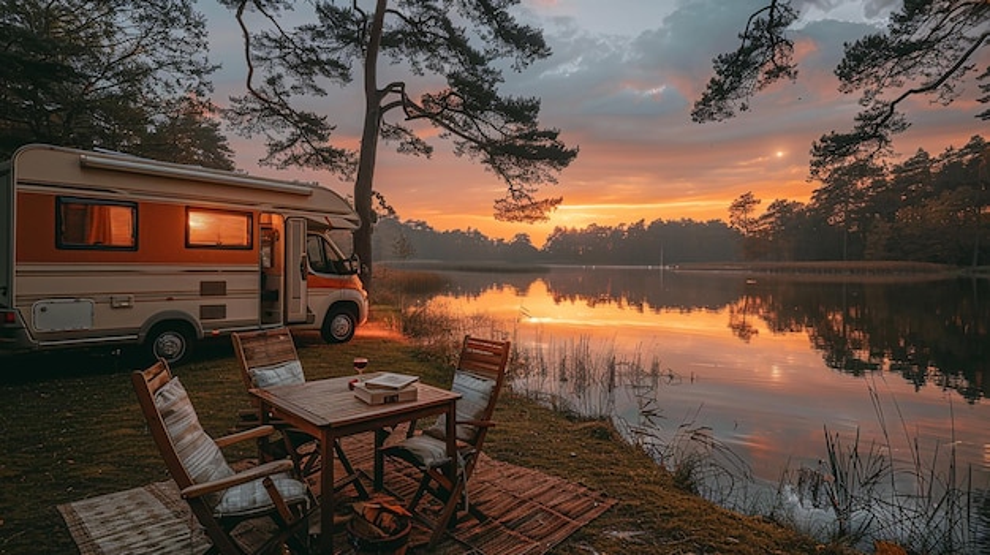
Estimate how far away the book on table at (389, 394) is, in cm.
281.6
